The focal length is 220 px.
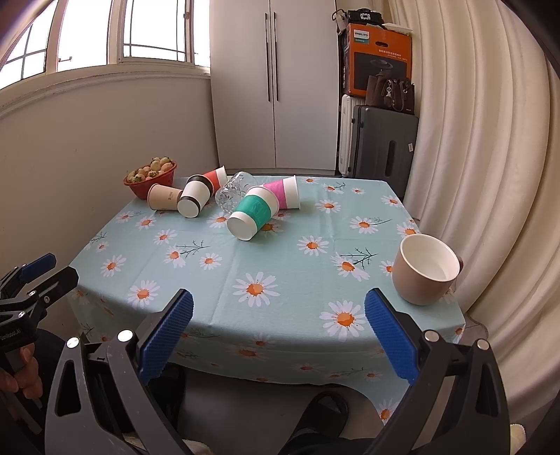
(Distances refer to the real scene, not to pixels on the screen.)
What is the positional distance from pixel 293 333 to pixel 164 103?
1307mm

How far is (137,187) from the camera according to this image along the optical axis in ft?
1.686

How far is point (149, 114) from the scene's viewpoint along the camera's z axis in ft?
2.822

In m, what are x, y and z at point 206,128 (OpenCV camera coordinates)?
(-0.571, -0.839, 1.513)

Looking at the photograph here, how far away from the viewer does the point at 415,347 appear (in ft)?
0.194

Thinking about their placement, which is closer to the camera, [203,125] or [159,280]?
[159,280]

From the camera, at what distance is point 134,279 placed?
313 mm

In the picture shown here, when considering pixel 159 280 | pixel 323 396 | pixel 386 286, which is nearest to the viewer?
pixel 386 286

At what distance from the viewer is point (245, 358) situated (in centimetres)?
29.7

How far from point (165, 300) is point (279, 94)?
5.290ft

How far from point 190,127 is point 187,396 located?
151.5cm

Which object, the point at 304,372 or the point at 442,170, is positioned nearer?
the point at 304,372

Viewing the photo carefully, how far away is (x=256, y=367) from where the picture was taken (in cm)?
31.9

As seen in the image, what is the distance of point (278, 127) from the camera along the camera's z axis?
61.20 inches

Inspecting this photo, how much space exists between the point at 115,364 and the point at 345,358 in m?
0.281

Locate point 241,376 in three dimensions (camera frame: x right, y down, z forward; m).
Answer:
(-0.075, 0.301, 0.374)

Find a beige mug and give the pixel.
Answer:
(423,269)

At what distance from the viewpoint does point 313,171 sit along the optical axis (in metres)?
1.746
